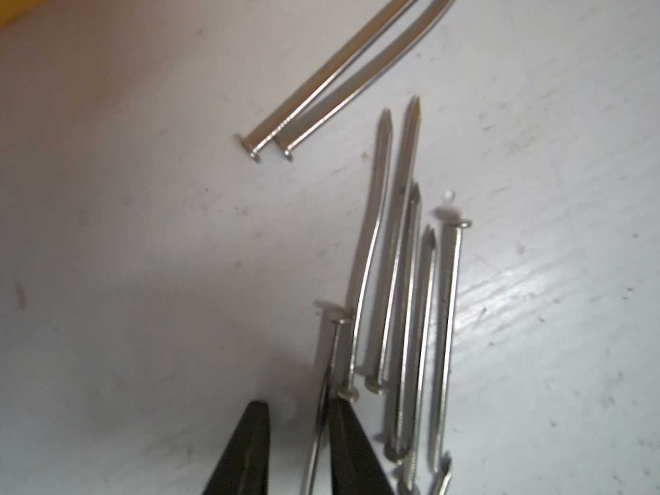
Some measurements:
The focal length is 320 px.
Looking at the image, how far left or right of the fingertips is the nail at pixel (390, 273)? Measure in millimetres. Right by 23 mm.
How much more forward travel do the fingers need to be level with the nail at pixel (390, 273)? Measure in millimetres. 9 mm.
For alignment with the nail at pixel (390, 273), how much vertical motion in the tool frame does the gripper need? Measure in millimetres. Up by 41 mm.
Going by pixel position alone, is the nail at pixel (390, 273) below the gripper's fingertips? No.
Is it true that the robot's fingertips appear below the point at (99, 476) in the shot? No.
